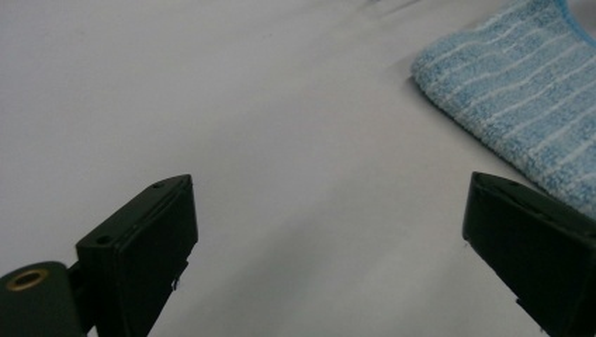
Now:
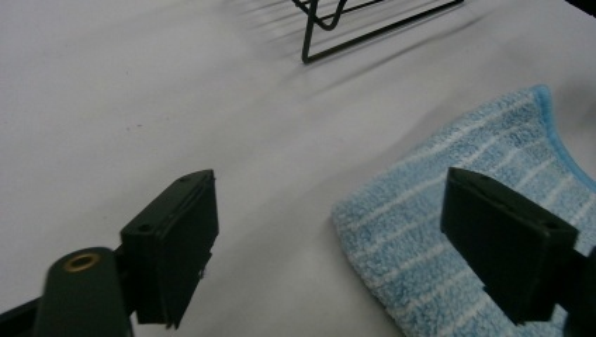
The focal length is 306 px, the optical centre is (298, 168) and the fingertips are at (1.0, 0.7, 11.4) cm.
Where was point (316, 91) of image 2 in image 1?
[384, 13]
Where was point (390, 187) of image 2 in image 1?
[450, 42]
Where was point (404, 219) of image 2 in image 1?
[461, 60]
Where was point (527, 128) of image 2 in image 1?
[547, 12]
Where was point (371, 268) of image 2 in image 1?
[443, 89]
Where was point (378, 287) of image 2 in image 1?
[449, 100]
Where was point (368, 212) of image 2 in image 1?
[437, 56]
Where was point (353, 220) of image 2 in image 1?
[428, 61]
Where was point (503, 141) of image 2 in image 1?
[529, 24]
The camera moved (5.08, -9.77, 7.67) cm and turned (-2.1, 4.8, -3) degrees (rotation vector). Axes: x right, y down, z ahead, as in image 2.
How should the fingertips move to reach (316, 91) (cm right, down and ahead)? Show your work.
Match in image 1: (384, 13)
Lens distortion: small
Without the rotation = (384, 13) rotated by (2.1, -4.8, 3) degrees = (366, 6)
Parallax in y = 6 - 91 = -85 px
Pixels from centre = 6 - 168 = -162 px
Depth = (focal length × move down - pixels from centre × move ahead) / parallax = (306 × (-9.77) - (-162) × 7.67) / (-85) = (-2989.62 - (-1242.54)) / (-85) = -1747.08 / (-85) = 20.6 cm
Right of the camera = (x - centre x) × depth / focal length = (316 - 298) × 20.6 / 306 = 1.2 cm
Down from the camera = (y - centre y) × depth / focal length = (91 - 168) × 20.6 / 306 = -5.2 cm
Offset = (right, down, depth) - fingertips = (1.2, -5.2, 20.6) - (1.0, 0.7, 11.4) = (0.2, -5.9, 9.2) cm
Between the fingers? no
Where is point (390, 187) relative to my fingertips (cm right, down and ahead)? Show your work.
Match in image 1: (450, 42)
Lens distortion: small
Without the rotation = (450, 42) rotated by (2.1, -4.8, 3) degrees = (428, 41)
Parallax in y = 41 - 187 = -146 px
Pixels from centre = 41 - 168 = -127 px
Depth = (focal length × move down - pixels from centre × move ahead) / parallax = (306 × (-9.77) - (-127) × 7.67) / (-146) = (-2989.62 - (-974.09)) / (-146) = -2015.53 / (-146) = 13.8 cm
Right of the camera = (x - centre x) × depth / focal length = (390 - 298) × 13.8 / 306 = 4.1 cm
Down from the camera = (y - centre y) × depth / focal length = (187 - 168) × 13.8 / 306 = 0.9 cm
Offset = (right, down, depth) - fingertips = (4.1, 0.9, 13.8) - (1.0, 0.7, 11.4) = (3.1, 0.2, 2.4) cm
Between the fingers? no
